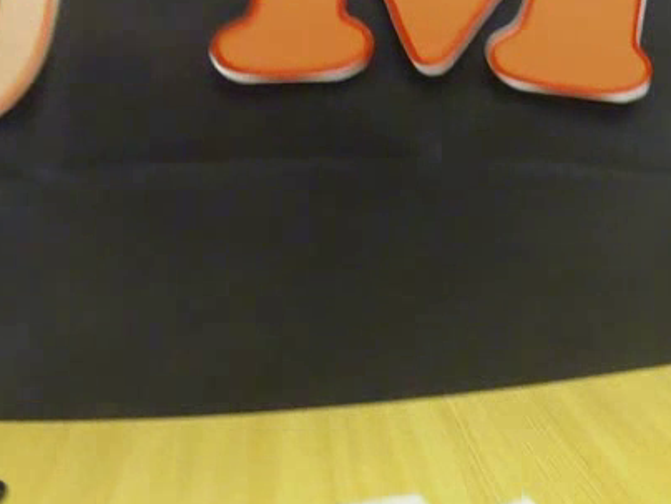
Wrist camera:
Question: How far does the wooden table near x=595, y=443 lie from the point of view of this shot, in inches? Answer in JSON.
Answer: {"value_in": 18.2}

Question: Camera distance of the point at x=440, y=233, in inches? Answer in JSON.
Answer: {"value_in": 16.0}

Question: depth from camera for the point at x=132, y=32
In inches, please. Answer in JSON.
Answer: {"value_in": 11.6}

Question: So how far away from us is the point at x=552, y=20 in this picture, in inches? Answer in JSON.
Answer: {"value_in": 12.3}

Question: Going by depth from the camera, is the point at x=628, y=491 the nearer one relative to the point at x=401, y=4? Answer in JSON.
Answer: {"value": false}

Question: I'm wondering how far the point at x=440, y=233 is from the wooden table near x=595, y=443. In inches, please. Answer in JSON.
Answer: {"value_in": 11.9}

Question: I'm checking: the point at x=329, y=14 further than 6 inches from the camera? Answer in JSON.
Answer: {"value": true}

Question: Check: the point at x=188, y=40 nearer than 4.9 inches to camera? Answer in JSON.
Answer: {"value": false}

